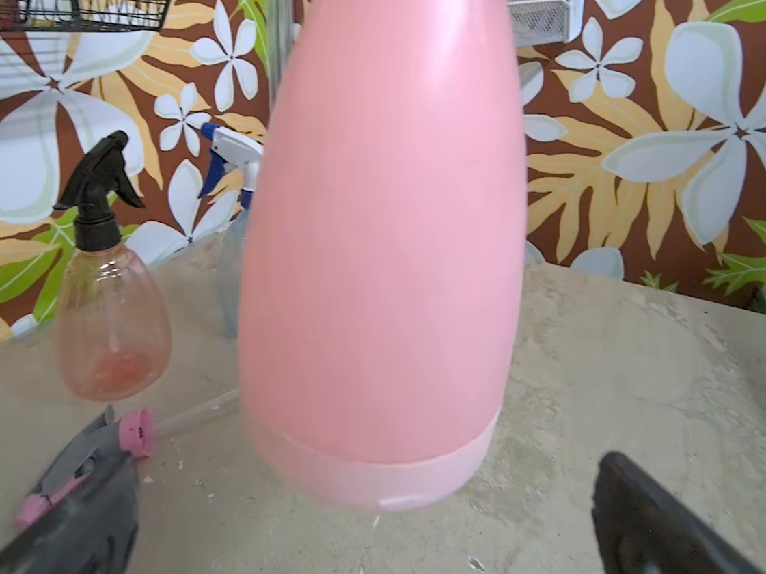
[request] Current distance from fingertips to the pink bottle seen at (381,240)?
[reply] 4.8 cm.
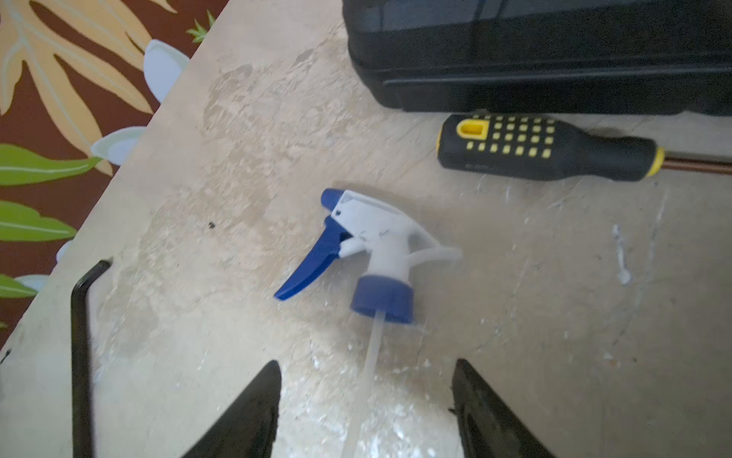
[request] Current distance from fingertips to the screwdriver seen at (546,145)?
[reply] 12.2 cm.
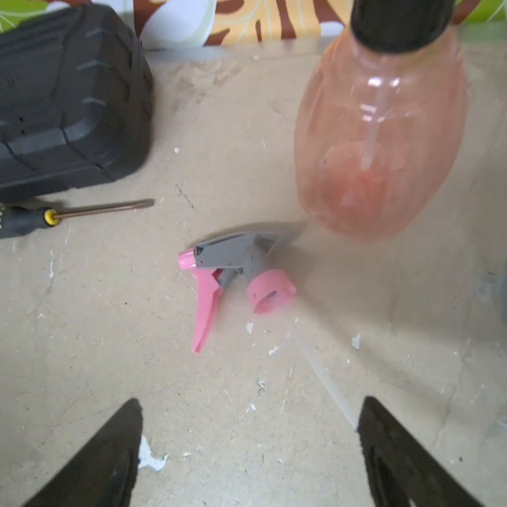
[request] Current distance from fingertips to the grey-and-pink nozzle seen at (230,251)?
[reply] 12.3 cm.
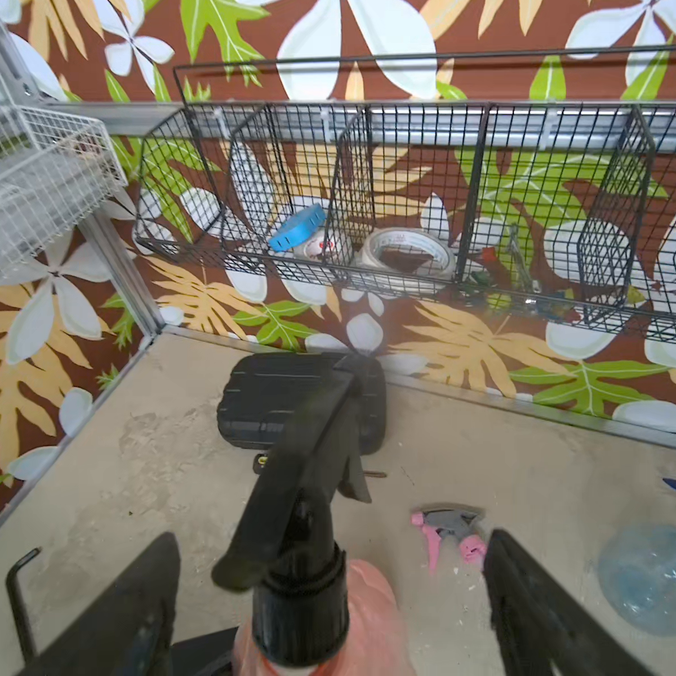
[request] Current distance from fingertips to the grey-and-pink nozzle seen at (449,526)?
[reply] 43.9 cm.
